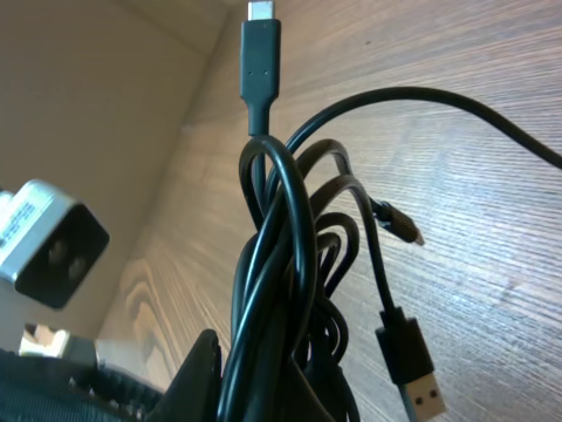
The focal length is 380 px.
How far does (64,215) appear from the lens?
0.479 feet

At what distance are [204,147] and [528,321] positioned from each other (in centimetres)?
54.0

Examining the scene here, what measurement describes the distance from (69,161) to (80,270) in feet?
2.11

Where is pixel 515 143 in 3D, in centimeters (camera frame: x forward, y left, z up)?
(21.4, -12.4, 3.6)

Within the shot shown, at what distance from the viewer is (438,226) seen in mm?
233

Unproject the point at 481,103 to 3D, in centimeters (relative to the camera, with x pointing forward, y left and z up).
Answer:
(23.1, -11.6, 6.2)

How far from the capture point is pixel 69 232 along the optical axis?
0.498 ft

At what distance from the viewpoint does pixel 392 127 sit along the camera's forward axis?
0.960ft

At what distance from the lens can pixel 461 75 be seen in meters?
0.26

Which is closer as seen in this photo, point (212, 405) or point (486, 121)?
point (212, 405)

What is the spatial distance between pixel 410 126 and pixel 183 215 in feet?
1.38

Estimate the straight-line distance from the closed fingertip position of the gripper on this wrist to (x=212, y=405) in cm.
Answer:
3.0

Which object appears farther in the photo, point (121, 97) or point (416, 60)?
point (121, 97)

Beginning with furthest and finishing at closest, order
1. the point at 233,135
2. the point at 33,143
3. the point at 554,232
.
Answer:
the point at 33,143 > the point at 233,135 > the point at 554,232

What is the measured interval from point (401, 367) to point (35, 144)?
76.6cm

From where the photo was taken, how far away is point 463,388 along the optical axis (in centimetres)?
19.2

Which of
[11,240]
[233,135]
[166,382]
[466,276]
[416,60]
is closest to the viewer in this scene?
[11,240]

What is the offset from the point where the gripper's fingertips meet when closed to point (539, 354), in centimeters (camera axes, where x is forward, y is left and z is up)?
(7.9, -12.0, -2.7)

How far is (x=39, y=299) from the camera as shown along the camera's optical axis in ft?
0.49

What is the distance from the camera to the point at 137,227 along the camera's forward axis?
0.79 meters

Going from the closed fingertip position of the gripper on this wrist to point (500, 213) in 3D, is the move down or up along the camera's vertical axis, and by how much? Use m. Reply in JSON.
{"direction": "up", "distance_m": 0.033}

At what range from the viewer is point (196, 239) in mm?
527

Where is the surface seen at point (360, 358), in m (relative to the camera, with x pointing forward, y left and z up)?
(0.244, -0.049, -0.092)

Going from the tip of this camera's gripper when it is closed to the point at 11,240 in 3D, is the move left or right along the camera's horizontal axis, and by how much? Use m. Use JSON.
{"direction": "left", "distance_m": 0.096}

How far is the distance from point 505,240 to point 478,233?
14mm

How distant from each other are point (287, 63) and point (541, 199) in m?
0.36
